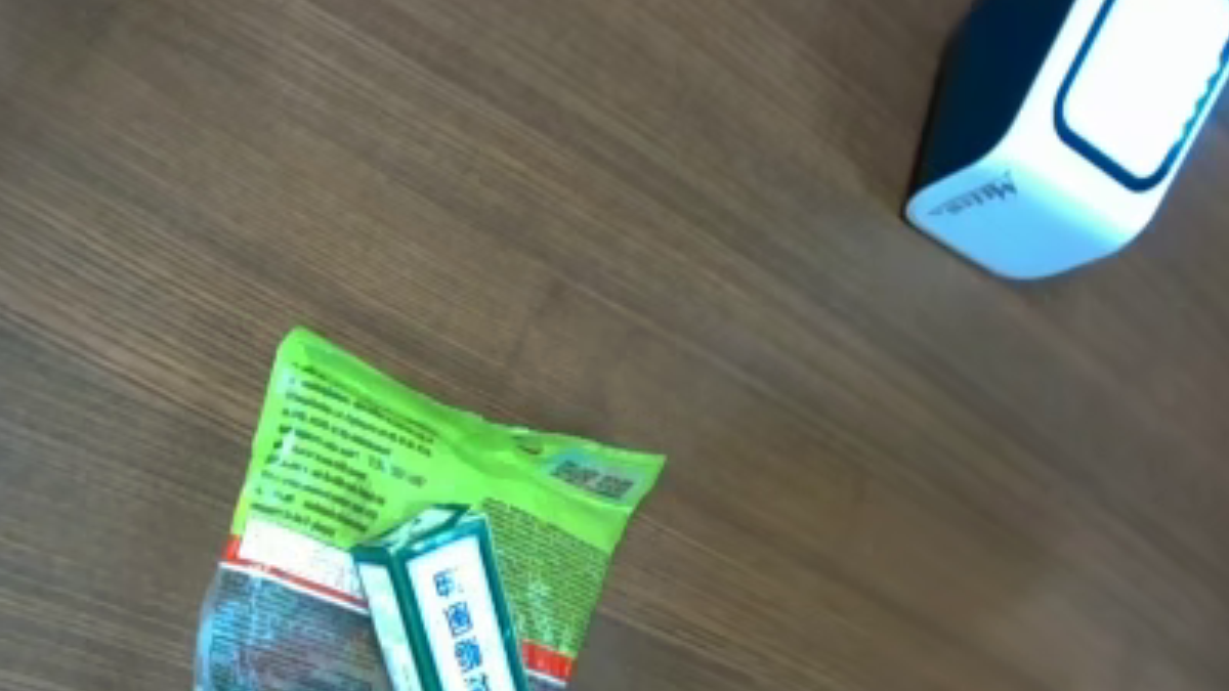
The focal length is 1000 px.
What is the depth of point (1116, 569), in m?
0.492
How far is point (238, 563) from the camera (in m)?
0.287
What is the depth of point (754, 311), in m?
0.395
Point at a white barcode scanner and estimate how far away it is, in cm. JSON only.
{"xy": [1098, 47], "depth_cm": 37.1}
